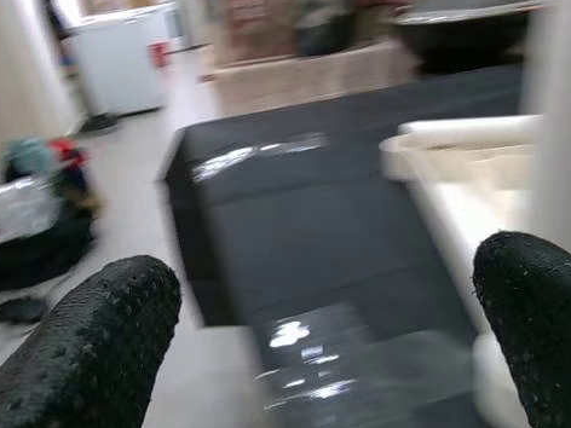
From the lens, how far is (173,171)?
89.0cm

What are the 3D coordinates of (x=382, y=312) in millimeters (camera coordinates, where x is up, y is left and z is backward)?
(-70, -68, -343)

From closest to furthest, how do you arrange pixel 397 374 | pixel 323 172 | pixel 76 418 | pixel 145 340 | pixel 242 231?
pixel 76 418 < pixel 145 340 < pixel 397 374 < pixel 242 231 < pixel 323 172

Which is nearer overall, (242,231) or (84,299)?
(84,299)

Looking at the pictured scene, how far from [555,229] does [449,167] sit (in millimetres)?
280

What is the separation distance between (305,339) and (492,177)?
0.253 metres

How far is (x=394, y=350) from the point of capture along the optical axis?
308 mm

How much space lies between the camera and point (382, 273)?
384 mm

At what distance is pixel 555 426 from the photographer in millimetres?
74

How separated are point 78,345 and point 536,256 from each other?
0.243 feet

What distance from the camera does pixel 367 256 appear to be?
0.408 meters

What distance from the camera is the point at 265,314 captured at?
1.178 ft

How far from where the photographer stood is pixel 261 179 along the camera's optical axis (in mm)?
587

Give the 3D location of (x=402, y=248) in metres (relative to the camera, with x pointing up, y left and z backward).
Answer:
(-0.029, -0.098, -0.411)

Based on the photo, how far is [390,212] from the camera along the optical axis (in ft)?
1.540

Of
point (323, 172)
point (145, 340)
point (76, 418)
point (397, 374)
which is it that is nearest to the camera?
point (76, 418)

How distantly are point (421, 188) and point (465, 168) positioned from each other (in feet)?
0.159

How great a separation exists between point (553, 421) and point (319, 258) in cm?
34.2

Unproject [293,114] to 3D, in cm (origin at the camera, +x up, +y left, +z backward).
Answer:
(16.8, -1.3, -83.9)

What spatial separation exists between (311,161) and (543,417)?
21.55 inches

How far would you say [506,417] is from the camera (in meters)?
0.243

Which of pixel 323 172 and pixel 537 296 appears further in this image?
pixel 323 172
